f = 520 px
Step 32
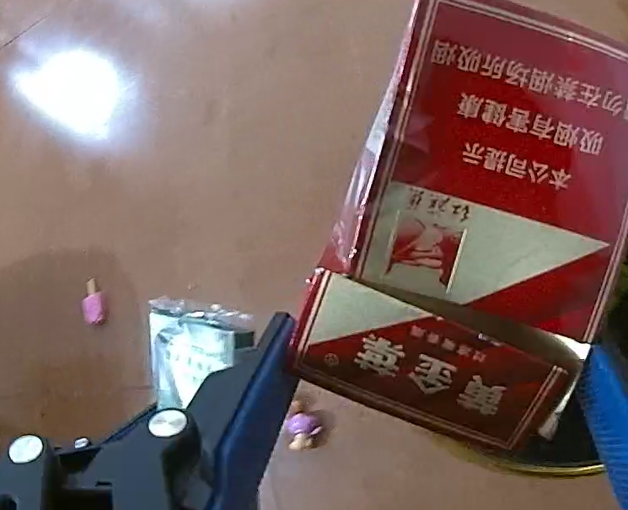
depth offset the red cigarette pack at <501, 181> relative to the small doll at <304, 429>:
-17.5 inches
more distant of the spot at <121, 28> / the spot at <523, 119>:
the spot at <121, 28>
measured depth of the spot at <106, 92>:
31.7 inches
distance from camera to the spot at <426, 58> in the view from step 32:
4.0 inches
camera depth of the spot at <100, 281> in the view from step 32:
28.2 inches
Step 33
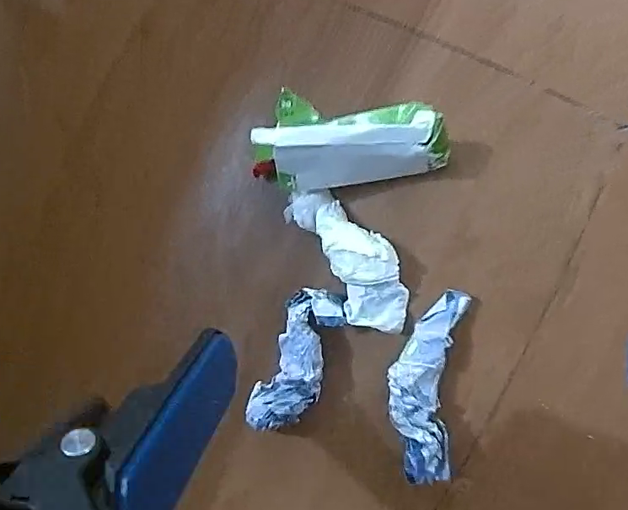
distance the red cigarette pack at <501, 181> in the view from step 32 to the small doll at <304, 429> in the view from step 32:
19.3 inches
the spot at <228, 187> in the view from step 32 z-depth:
25.9 inches
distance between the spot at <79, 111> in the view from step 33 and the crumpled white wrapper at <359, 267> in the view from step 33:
11.8 inches
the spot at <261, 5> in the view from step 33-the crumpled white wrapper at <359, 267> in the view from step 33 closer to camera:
the crumpled white wrapper at <359, 267> in the view from step 33
